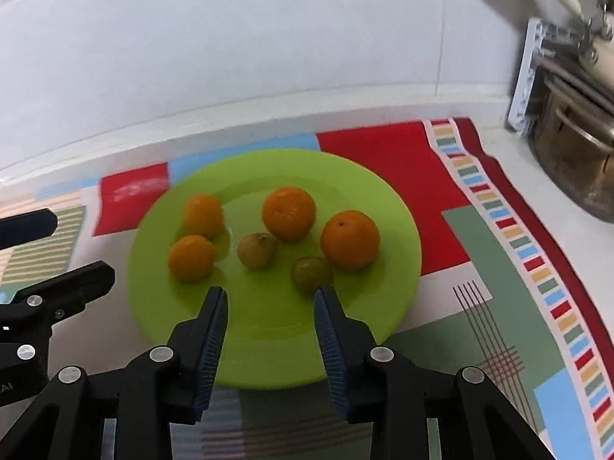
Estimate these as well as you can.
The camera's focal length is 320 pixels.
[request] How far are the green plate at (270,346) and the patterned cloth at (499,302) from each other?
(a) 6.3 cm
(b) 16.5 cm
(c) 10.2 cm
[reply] b
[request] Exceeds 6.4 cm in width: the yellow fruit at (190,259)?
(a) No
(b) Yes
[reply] a
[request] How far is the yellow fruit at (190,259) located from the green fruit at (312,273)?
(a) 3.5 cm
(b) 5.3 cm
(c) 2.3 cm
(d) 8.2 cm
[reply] d
